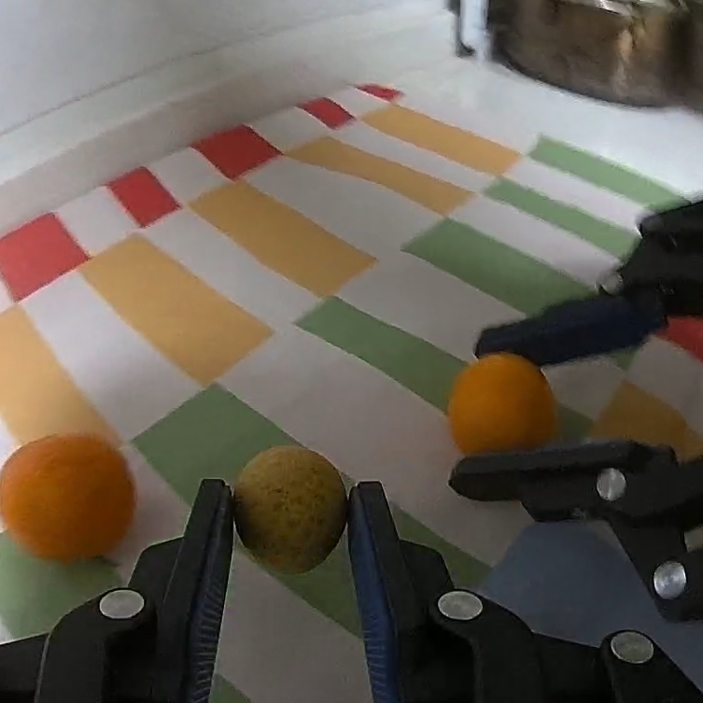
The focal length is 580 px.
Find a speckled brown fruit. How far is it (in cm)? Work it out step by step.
Position in the image: (288, 491)
Edges: (289, 445), (289, 572)
Apparent span = 572 - 445 = 127 px
Real span ≈ 2.9 cm
Depth = focal length · real span / apparent span = 580 · 2.9 / 127 = 13.2 cm
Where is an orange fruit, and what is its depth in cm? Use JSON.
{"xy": [64, 491], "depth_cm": 14.0}
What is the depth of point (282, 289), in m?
0.242
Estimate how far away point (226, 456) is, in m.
0.184
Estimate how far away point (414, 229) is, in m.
0.271
